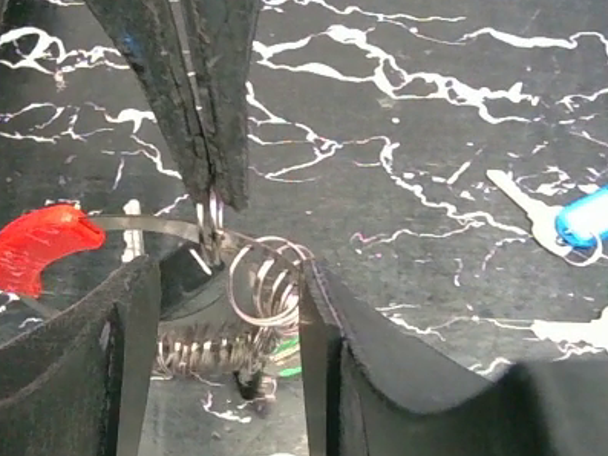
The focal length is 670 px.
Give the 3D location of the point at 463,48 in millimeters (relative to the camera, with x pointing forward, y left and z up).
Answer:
(364, -86, 99)

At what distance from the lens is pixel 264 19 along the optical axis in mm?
355

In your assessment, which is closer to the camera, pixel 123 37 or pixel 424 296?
pixel 123 37

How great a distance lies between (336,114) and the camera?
1.106 feet

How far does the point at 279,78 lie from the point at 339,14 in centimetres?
5.6

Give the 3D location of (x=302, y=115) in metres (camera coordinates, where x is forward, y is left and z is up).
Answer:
(0.334, 0.001, 0.057)

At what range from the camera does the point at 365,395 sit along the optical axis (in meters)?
0.074

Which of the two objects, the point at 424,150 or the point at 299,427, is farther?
the point at 424,150

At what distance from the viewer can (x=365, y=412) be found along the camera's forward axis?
71 mm

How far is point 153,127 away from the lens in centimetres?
32.0

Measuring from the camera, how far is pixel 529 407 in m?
0.037

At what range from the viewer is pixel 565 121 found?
353 mm

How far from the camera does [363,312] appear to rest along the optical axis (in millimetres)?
107

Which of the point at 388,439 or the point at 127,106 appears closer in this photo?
the point at 388,439

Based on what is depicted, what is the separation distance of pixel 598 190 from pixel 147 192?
219 millimetres

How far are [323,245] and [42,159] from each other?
13.9 centimetres

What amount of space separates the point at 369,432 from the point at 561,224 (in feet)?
0.928

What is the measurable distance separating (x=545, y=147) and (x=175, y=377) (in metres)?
0.216

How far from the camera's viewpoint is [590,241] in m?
0.322

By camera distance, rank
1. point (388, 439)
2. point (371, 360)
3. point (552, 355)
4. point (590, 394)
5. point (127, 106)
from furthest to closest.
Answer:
point (127, 106) > point (552, 355) > point (371, 360) > point (388, 439) > point (590, 394)

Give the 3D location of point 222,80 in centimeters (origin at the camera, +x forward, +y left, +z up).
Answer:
(12.2, 1.5, 2.8)

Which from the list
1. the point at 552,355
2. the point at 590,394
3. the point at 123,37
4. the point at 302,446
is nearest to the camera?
the point at 590,394

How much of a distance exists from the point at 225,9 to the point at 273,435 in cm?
20.1
